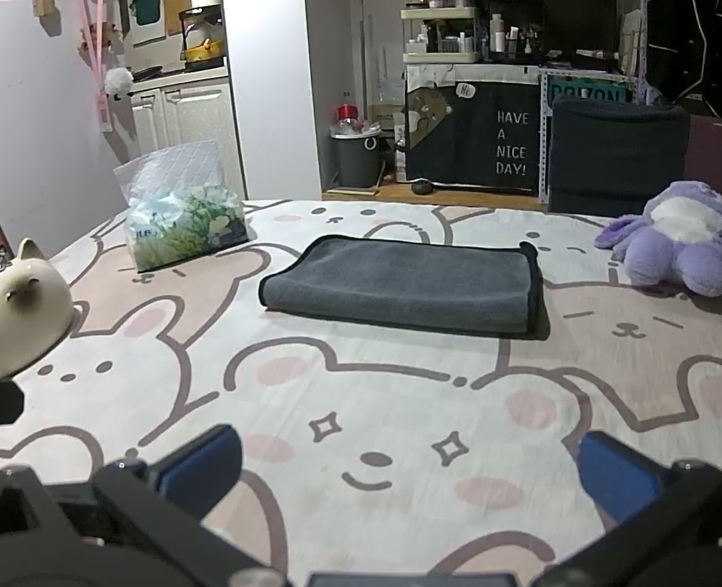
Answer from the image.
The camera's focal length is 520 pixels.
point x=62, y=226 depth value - 115.4 cm
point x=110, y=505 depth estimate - 7.6 cm
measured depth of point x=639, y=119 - 116.5 cm
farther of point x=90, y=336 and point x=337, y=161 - Point x=337, y=161
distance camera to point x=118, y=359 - 52.5 cm
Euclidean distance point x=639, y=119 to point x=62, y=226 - 149.5 cm
